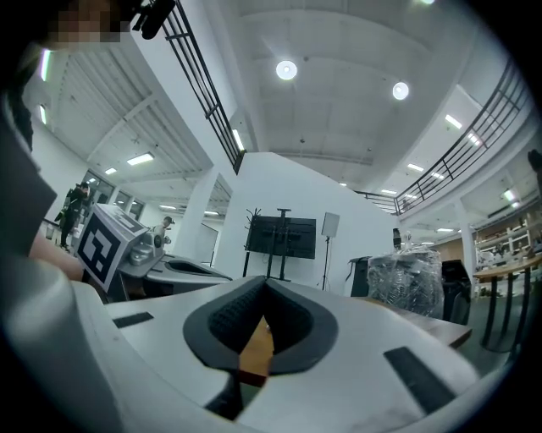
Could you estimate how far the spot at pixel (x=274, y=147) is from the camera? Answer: 5576 mm
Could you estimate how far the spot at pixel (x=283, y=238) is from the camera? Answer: 2080 mm
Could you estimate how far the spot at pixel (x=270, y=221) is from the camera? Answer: 2262 mm
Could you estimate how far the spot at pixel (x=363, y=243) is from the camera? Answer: 2137 mm
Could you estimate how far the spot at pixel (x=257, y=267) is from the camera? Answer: 2188 mm
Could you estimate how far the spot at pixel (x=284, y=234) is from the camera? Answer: 2059 mm
